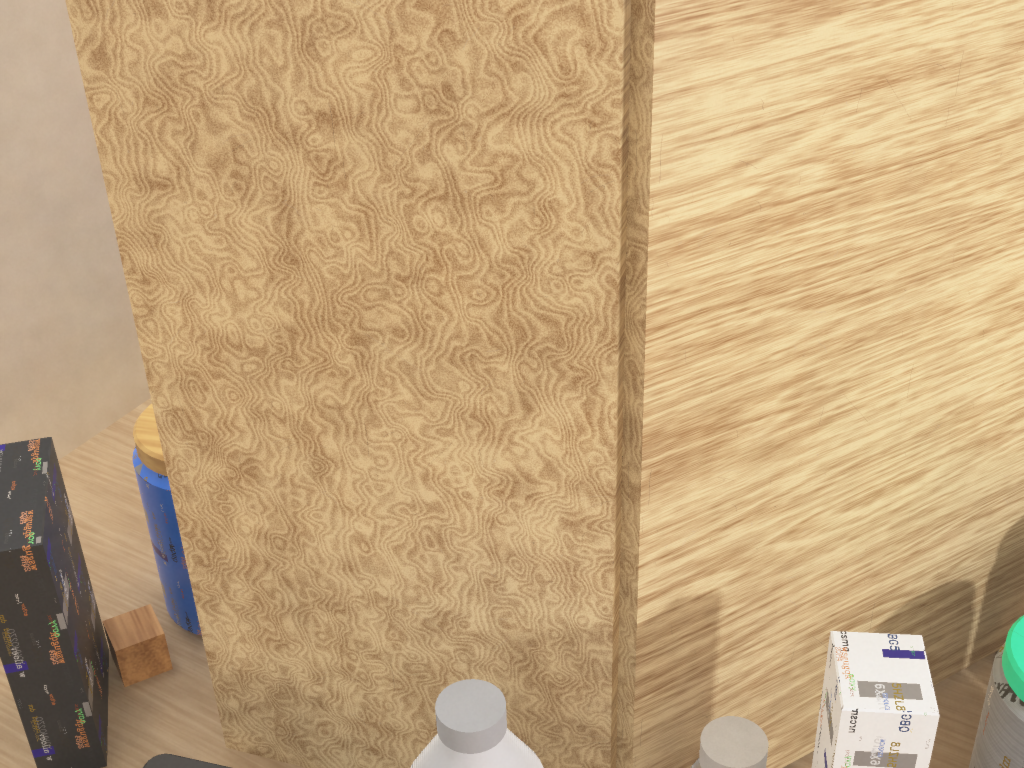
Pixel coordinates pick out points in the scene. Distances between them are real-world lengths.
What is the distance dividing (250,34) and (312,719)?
380 millimetres

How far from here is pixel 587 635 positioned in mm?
620

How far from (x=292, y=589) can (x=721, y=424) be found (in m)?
0.239

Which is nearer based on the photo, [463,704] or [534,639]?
[463,704]

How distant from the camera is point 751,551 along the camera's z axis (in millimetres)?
623

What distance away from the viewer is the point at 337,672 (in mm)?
692

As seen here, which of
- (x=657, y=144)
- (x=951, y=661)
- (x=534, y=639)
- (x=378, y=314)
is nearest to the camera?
(x=657, y=144)

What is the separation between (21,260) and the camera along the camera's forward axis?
103.6 cm

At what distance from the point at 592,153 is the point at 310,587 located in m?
0.287

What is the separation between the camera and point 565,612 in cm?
61.6

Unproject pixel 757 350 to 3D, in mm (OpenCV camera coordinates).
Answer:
(103, -14, 558)

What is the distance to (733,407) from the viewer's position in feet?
1.860

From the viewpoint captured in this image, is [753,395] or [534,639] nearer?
[753,395]

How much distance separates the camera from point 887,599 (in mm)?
707

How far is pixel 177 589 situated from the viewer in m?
0.814

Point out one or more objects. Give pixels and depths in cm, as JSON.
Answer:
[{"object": "block", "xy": [137, 645], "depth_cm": 79.1}]

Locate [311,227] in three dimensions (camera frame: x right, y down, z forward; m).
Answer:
(-0.082, -0.064, 0.545)

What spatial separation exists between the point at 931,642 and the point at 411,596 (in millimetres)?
309
